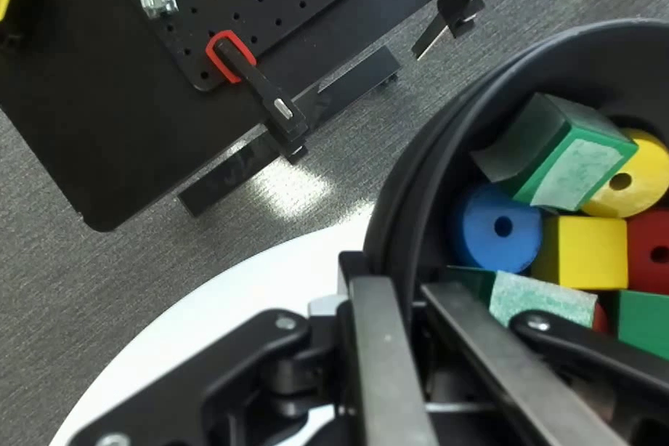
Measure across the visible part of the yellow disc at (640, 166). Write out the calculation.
Physical span ≈ 2.9 cm
Endpoints: (615, 216), (656, 138)
Span in the image = √((656 − 615)² + (216 − 138)²) = 88 px
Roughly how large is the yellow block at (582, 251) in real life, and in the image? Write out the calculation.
Physical span ≈ 2.8 cm
Endpoints: (540, 249), (627, 255)
Span in the image = √((627 − 540)² + (255 − 249)²) = 87 px
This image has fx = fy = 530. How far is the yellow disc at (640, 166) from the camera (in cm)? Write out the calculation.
Depth = focal length × physical span ÷ span in the image = 530 × 2.9 ÷ 88 = 17.5 cm
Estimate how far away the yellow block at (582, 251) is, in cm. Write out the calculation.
Depth = focal length × physical span ÷ span in the image = 530 × 2.8 ÷ 87 = 17.1 cm
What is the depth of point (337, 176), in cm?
131.5
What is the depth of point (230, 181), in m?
1.254
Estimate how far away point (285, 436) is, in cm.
11.7
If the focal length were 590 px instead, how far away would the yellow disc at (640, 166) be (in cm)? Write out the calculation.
Depth = focal length × physical span ÷ span in the image = 590 × 2.9 ÷ 88 = 19.4 cm
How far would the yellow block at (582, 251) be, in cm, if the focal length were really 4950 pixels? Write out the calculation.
Depth = focal length × physical span ÷ span in the image = 4950 × 2.8 ÷ 87 = 159.3 cm
